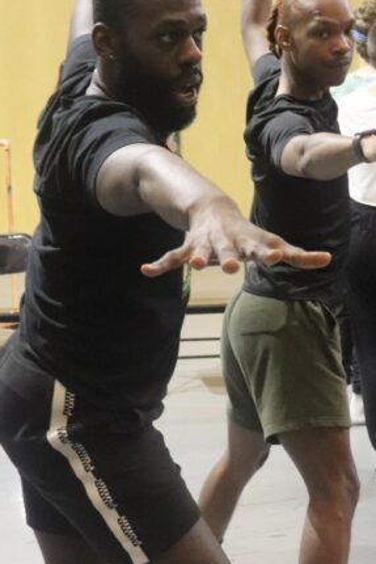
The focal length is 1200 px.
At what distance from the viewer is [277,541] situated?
372 cm

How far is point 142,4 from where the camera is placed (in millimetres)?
1711

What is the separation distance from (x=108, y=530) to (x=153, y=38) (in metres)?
0.73

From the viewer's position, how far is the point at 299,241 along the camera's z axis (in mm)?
2654

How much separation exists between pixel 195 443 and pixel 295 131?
101 inches

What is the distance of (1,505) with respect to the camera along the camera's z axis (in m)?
4.06

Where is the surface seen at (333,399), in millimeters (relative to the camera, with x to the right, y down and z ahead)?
(317, 255, 2606)

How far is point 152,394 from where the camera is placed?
1.89m

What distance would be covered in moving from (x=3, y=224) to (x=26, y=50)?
144 cm

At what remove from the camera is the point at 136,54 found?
5.67ft

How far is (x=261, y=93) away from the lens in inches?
108

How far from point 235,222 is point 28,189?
9.38 m

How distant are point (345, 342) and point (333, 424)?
2.68 meters

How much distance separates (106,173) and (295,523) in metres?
2.55

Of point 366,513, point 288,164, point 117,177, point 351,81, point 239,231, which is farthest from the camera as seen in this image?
point 351,81

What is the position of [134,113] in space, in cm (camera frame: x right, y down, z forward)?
(-7, -23, 169)

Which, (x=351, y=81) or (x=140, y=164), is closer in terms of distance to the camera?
(x=140, y=164)

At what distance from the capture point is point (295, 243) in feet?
8.75

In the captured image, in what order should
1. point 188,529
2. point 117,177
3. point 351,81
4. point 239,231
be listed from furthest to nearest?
point 351,81
point 188,529
point 117,177
point 239,231

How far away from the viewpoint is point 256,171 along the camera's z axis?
2.70 metres

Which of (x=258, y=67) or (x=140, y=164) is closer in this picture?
(x=140, y=164)

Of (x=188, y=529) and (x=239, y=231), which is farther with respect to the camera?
(x=188, y=529)

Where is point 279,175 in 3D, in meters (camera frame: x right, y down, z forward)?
(0.20, -0.23, 2.62)
